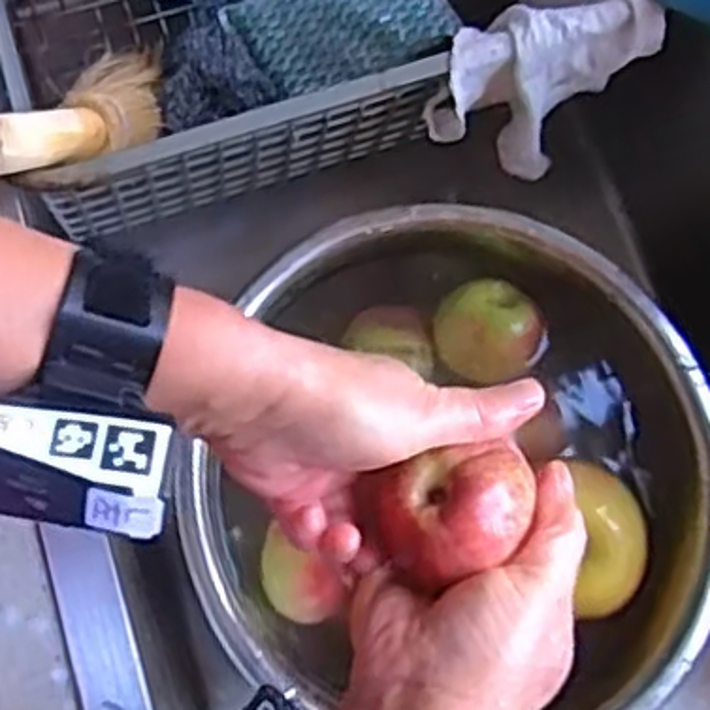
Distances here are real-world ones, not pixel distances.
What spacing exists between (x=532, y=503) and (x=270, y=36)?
31.2cm

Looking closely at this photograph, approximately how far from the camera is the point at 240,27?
23.03 inches

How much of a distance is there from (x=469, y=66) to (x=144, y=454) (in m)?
0.261

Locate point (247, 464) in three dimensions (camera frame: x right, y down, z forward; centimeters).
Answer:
(-3.9, 3.7, 38.2)

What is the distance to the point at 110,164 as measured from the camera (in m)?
0.461

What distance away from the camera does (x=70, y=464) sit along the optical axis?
0.312m

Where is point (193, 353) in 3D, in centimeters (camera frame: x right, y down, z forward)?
(-5.3, -0.2, 34.7)

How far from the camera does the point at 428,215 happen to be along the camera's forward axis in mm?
568

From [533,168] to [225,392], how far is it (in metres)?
0.275

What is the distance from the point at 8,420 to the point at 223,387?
0.071m

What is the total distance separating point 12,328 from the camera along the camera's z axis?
1.059 ft

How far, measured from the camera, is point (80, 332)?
13.11 inches

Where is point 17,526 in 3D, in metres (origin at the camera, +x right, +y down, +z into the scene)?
(-0.137, 0.067, 0.438)

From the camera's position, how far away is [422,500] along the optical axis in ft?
1.308

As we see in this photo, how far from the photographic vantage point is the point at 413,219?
56.7 cm

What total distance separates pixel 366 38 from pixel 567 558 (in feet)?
1.007

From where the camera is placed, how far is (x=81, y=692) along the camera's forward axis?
0.432m
